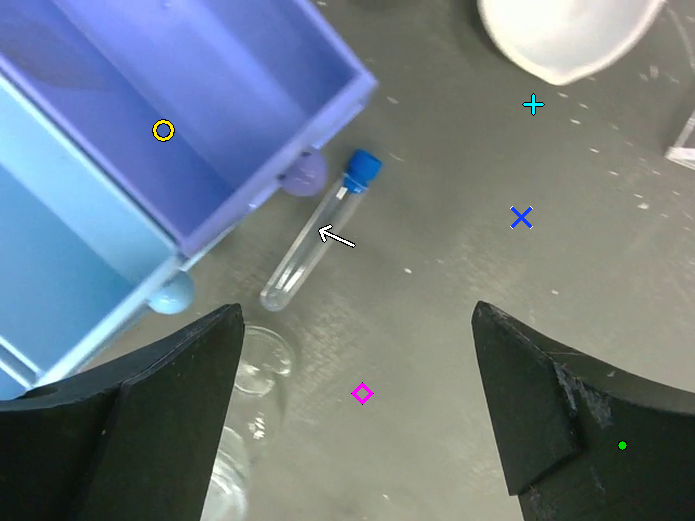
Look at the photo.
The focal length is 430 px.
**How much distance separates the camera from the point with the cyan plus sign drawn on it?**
18.1cm.

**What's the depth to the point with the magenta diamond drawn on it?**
23.0cm.

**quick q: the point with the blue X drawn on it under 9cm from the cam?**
No.

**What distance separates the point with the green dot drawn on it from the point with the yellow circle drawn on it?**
18.3cm.

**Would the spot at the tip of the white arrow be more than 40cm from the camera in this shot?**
No.

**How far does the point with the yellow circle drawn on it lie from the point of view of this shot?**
17.5cm.

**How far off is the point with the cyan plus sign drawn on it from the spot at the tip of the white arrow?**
10.9cm.

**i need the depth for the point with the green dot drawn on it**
6.4cm.

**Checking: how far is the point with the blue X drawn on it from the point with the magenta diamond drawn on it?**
12.2cm.

